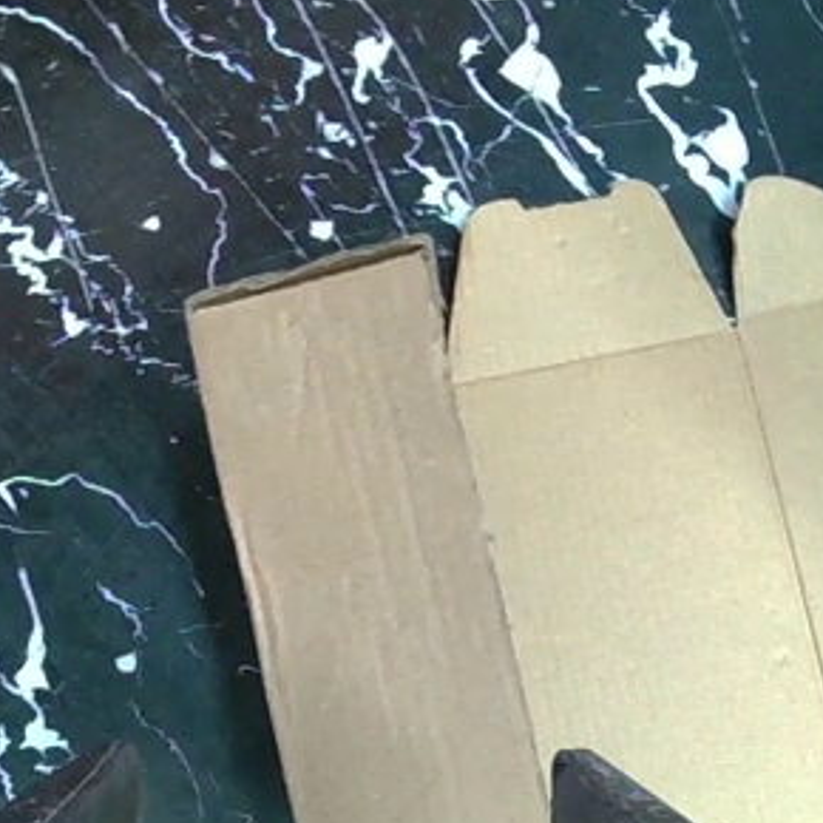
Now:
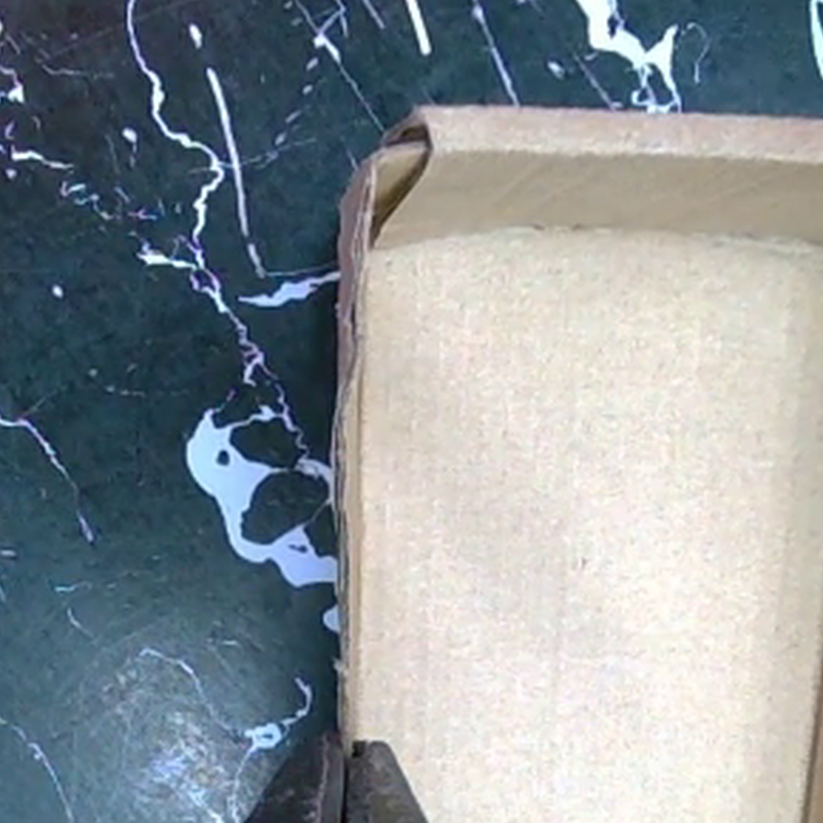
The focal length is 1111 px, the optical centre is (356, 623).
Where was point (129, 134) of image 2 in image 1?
hidden
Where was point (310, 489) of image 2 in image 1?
hidden
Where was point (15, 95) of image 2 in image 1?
[142, 326]
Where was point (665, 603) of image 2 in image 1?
[579, 599]
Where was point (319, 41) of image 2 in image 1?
hidden
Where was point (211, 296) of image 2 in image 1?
hidden
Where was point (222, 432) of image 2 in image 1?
hidden
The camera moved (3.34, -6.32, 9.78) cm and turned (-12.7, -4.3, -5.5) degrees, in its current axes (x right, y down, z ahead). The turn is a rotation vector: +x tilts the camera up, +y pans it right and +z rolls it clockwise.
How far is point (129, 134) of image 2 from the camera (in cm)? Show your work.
Same point in image 1: hidden, so can't triangulate
Depth ≈ 19.4 cm
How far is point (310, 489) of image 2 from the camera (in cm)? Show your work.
Same point in image 1: hidden, so can't triangulate
Depth ≈ 20.3 cm
